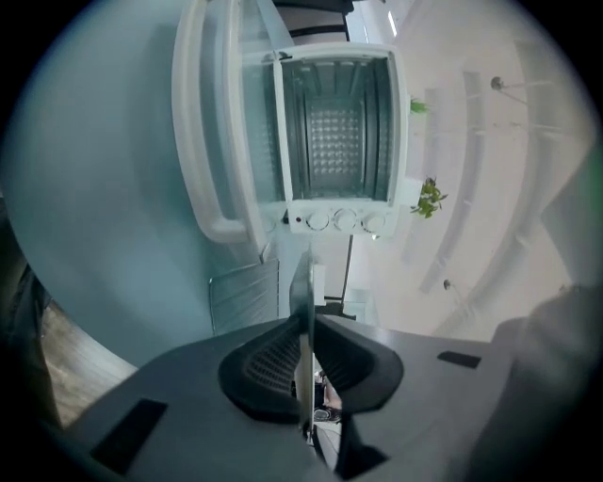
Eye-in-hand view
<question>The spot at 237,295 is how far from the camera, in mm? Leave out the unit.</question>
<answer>188</answer>
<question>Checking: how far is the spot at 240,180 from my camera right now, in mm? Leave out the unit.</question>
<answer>87</answer>
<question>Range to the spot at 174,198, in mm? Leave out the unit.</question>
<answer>94</answer>
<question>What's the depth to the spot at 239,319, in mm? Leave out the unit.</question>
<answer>190</answer>
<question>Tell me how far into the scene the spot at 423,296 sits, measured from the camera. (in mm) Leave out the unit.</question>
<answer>3084</answer>
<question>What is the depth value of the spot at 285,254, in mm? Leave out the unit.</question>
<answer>403</answer>
